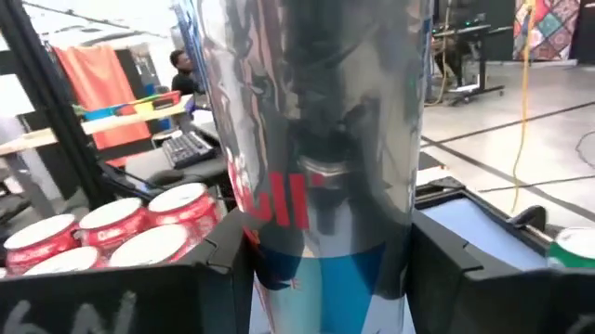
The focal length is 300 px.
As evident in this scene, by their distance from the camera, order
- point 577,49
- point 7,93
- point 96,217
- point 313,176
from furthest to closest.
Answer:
1. point 577,49
2. point 7,93
3. point 96,217
4. point 313,176

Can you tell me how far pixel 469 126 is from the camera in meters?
3.376

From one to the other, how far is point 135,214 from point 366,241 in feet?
0.919

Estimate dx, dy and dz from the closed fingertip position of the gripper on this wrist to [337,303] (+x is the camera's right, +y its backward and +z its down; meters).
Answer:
(-0.001, 0.030, 0.017)

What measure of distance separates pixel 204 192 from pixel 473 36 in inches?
205.51

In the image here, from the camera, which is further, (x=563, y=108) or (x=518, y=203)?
(x=563, y=108)

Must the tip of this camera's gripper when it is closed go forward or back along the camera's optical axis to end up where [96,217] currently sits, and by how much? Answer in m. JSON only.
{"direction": "forward", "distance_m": 0.184}

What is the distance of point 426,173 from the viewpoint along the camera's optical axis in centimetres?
79.7

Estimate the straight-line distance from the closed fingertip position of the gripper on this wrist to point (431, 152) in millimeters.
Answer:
3182

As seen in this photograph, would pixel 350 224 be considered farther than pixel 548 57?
No

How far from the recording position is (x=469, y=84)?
450.9cm

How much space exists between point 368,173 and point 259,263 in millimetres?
40

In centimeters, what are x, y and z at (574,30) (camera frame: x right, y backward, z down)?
(368.2, -401.0, -187.2)

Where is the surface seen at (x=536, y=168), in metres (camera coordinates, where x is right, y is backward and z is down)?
(1.874, -2.355, -0.005)

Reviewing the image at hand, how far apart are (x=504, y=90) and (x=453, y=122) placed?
1516mm

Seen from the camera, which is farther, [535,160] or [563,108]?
[563,108]

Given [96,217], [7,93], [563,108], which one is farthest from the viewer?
[563,108]

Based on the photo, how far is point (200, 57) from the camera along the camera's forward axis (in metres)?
0.067

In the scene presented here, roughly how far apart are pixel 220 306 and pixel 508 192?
2.571 meters

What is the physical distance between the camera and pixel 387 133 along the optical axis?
0.211ft

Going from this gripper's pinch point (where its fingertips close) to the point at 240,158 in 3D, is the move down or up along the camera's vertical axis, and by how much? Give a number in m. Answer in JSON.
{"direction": "up", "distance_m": 0.021}

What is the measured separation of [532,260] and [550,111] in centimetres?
381.4

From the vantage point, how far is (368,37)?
0.055 m

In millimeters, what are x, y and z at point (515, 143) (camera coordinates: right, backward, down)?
(2050, -2836, -245)

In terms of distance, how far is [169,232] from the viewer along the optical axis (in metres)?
0.239

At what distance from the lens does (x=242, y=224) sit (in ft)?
0.280

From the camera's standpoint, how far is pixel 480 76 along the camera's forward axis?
4407mm
